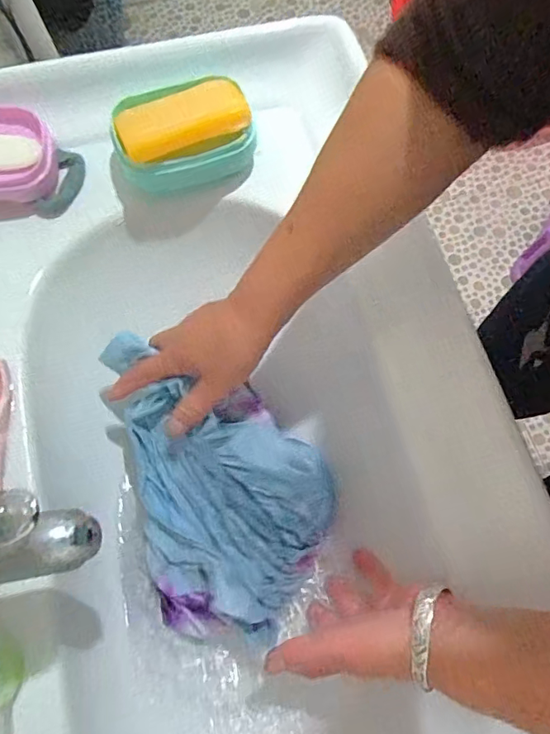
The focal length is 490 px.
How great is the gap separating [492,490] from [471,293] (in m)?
0.79

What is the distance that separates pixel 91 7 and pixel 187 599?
137.1 cm

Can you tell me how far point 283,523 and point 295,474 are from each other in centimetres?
4.1

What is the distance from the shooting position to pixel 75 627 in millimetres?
358

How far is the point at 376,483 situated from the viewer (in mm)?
478

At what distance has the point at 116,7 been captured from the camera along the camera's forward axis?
124.9 cm

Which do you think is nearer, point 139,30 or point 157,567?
point 157,567

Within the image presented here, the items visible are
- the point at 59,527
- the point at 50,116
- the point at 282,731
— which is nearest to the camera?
the point at 59,527

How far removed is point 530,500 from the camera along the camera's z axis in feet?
1.42

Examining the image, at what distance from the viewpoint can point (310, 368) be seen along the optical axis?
0.51 meters

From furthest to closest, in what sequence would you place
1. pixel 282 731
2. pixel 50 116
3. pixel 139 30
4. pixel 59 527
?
pixel 139 30
pixel 50 116
pixel 282 731
pixel 59 527

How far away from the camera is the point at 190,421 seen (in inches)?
15.28

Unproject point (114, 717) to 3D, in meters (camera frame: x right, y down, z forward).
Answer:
(-0.123, 0.269, 0.377)

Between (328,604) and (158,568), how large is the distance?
0.487ft

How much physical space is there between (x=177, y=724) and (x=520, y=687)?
0.26 m

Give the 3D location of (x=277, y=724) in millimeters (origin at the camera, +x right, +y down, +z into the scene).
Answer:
(2, 286, 393)

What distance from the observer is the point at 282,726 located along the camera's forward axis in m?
0.39

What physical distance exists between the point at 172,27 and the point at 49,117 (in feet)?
4.10

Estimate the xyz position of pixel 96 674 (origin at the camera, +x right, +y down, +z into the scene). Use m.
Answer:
(-0.141, 0.243, 0.388)

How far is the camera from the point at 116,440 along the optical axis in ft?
1.54

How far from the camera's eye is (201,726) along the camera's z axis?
38.5cm

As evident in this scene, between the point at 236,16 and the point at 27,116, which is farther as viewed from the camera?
the point at 236,16

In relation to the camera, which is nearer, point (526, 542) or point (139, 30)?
point (526, 542)
